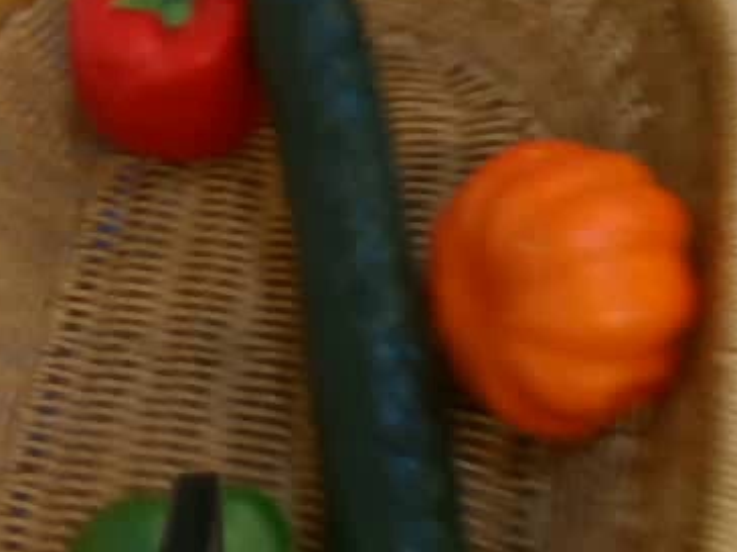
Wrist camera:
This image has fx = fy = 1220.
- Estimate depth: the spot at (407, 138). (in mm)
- Roughly 442 mm.
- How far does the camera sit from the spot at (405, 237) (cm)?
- 37 cm.
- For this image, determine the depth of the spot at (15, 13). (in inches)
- Around 17 in.
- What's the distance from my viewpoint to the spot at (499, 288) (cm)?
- About 34 cm from the camera.
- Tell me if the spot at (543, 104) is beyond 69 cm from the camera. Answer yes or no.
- no
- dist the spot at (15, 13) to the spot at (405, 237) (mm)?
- Best guess: 166 mm.
